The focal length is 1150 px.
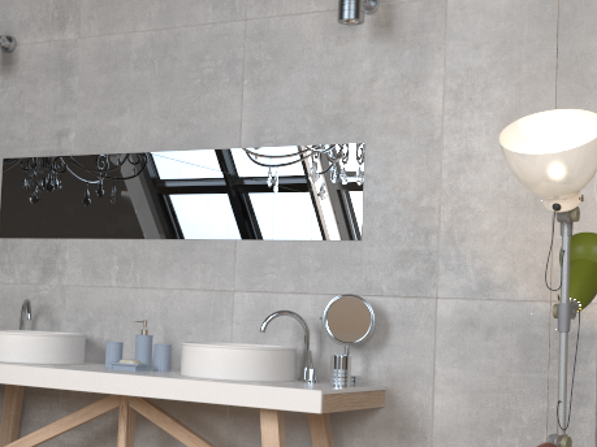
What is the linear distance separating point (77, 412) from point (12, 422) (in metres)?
0.56

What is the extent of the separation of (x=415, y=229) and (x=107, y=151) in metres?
1.49

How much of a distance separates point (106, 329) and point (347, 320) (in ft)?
3.96

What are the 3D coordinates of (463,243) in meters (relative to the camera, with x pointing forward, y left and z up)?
(4.30, -0.60, -0.07)

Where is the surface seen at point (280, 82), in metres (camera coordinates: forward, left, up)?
(4.71, 0.08, 0.57)

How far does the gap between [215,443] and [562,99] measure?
80.6 inches

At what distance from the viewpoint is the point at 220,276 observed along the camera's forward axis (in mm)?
4750

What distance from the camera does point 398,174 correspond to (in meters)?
4.44

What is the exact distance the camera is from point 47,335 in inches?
183

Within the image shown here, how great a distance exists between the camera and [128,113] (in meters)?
5.04

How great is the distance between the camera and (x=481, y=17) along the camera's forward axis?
171 inches

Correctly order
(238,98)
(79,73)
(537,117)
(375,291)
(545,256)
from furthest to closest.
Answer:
(79,73), (238,98), (375,291), (545,256), (537,117)

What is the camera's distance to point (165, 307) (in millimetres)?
4857

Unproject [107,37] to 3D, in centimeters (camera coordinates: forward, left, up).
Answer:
(513, 86, 84)

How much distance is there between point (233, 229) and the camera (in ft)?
15.5

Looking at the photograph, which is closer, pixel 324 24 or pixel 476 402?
pixel 476 402

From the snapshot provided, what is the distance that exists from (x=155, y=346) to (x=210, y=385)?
2.03ft

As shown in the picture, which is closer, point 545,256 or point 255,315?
point 545,256

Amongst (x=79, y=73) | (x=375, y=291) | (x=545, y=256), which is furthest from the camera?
(x=79, y=73)

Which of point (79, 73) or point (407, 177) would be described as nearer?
point (407, 177)

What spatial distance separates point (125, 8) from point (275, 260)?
1373 millimetres

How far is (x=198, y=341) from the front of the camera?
4769 millimetres

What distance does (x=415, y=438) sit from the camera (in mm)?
4312
